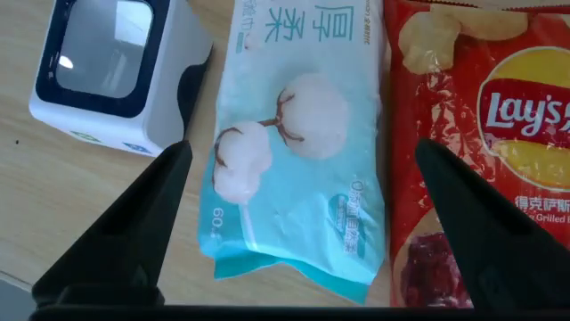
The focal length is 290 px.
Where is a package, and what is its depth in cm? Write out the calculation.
Position in the image: (291, 201)
Edge pixels: (212, 151), (375, 151)
Size in pixels = 375 - 212 = 163 px
Real size ≈ 9.8 cm
Distance from the camera = focal length * real size / size in pixels = 290 * 9.8 / 163 = 17.4 cm
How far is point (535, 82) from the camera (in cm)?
17.8
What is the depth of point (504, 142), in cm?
17.2
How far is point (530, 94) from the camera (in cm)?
17.6
